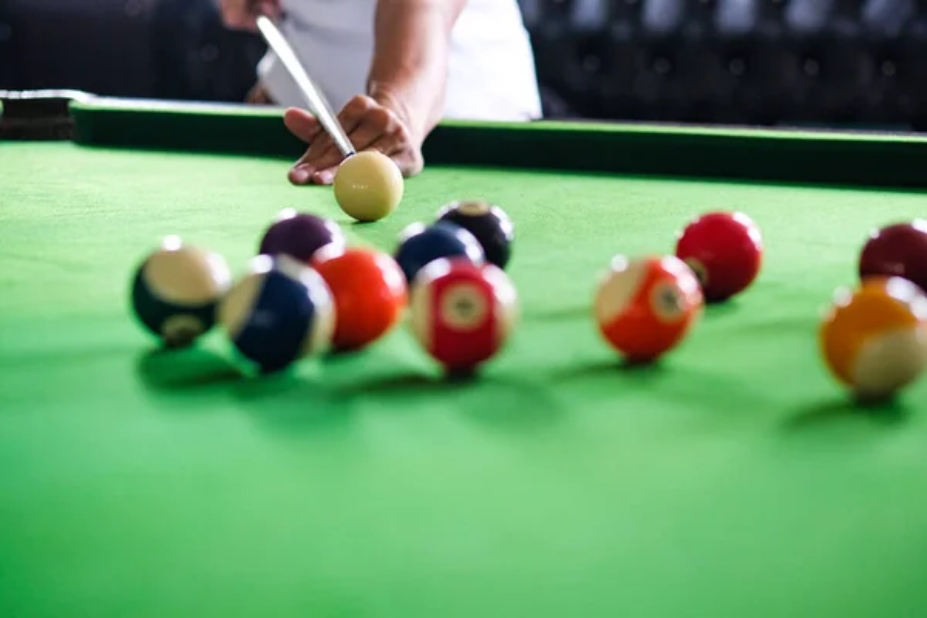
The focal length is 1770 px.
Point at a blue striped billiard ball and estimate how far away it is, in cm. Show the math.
Pixel: (278, 312)
Opposite edges: (223, 328), (332, 298)
Apparent size = sqrt((332 - 223)^2 + (328 - 298)^2) = 113 px
True size: about 5.8 cm
Distance from the camera = focal length * true size / apparent size = 1770 * 5.8 / 113 = 90.8 cm
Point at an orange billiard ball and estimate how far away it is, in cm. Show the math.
Pixel: (648, 305)
Opposite edges: (607, 342), (689, 268)
Apparent size = sqrt((689 - 607)^2 + (342 - 268)^2) = 110 px
True size: about 5.8 cm
Distance from the camera = focal length * true size / apparent size = 1770 * 5.8 / 110 = 93.3 cm
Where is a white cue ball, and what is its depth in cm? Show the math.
Pixel: (368, 186)
Opposite edges: (362, 220), (374, 150)
Apparent size = sqrt((374 - 362)^2 + (220 - 150)^2) = 71 px
True size: about 5.7 cm
Distance from the camera = focal length * true size / apparent size = 1770 * 5.7 / 71 = 142.1 cm
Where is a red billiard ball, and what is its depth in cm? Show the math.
Pixel: (462, 311)
Opposite edges: (459, 258), (465, 371)
Apparent size = sqrt((465 - 459)^2 + (371 - 258)^2) = 113 px
True size: about 5.8 cm
Distance from the camera = focal length * true size / apparent size = 1770 * 5.8 / 113 = 90.8 cm
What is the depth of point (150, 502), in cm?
73.6
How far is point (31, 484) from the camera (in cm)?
75.1
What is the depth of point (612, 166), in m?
1.869
